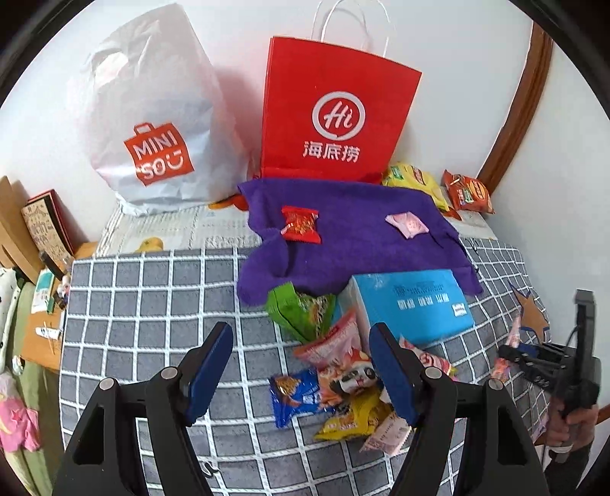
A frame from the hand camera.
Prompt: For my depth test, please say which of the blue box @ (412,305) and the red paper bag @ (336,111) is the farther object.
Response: the red paper bag

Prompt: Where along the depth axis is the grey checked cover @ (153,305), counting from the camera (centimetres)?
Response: about 24.4 centimeters

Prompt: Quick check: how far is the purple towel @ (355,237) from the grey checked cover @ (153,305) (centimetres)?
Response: about 30.8 centimeters

